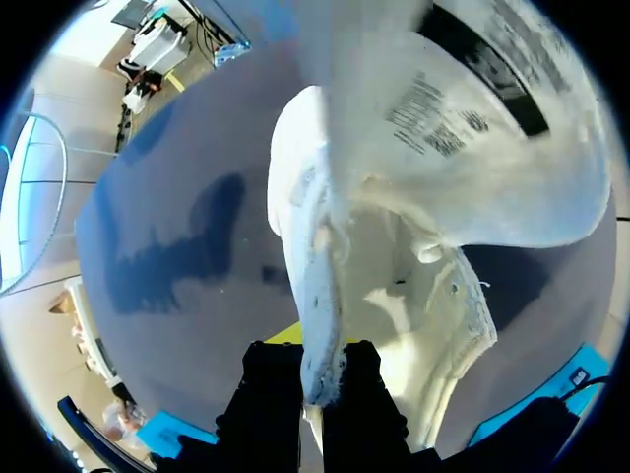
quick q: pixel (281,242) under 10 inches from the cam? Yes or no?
yes
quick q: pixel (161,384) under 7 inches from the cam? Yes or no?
no
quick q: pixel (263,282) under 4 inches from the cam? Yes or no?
no
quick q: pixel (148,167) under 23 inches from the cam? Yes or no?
yes
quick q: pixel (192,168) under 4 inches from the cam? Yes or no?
no
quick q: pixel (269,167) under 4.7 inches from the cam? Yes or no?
no
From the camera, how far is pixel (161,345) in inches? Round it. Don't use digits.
ten inches
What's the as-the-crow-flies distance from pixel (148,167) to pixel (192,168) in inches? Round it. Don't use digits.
five inches
